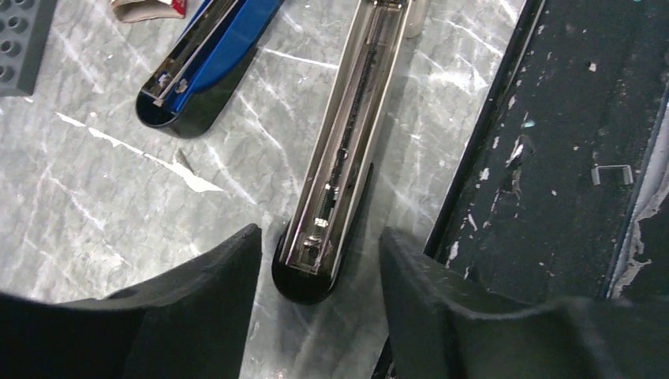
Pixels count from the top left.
the spot at (43,345) distance from viewpoint ... 4.2 cm
the spot at (86,99) observed depth ... 19.3 cm
viewer distance to the spot at (430,266) ... 9.8 cm
the spot at (258,269) vs the spot at (427,298) farther ... the spot at (258,269)
the spot at (554,163) to the spot at (430,266) dist ... 9.5 cm
the spot at (573,103) distance from lens ... 15.7 cm
